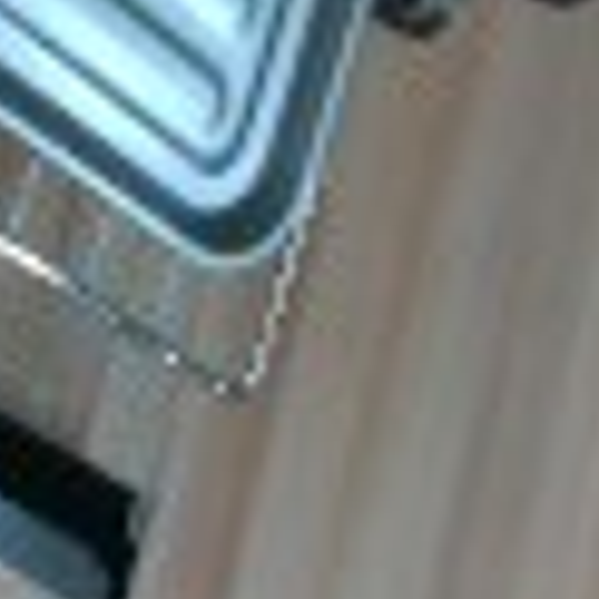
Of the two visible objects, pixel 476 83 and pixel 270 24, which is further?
pixel 476 83

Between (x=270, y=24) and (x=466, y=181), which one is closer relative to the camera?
(x=270, y=24)

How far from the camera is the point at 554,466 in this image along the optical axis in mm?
509

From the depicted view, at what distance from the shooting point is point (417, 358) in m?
0.472

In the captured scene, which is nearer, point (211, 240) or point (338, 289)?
point (211, 240)

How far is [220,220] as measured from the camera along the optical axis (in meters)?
0.330

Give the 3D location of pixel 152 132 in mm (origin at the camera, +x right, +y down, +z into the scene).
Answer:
(-39, -34, 322)

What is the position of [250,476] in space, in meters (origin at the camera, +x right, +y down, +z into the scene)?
(-0.018, 0.047, 0.435)

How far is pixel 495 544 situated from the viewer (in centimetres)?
49.6

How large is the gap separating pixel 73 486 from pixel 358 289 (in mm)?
127

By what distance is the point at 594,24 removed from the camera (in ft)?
1.685

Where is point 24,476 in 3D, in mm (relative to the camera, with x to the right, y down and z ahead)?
(-86, 42, 377)

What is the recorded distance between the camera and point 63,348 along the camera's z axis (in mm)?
389

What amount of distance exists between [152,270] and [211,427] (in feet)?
0.172

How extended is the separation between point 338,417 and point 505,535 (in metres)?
0.088

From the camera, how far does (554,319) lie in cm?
50.5

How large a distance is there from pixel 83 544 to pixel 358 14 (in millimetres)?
155

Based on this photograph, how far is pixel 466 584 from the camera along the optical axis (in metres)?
0.489

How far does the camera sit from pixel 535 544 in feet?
1.662

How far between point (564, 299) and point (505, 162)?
0.168 feet
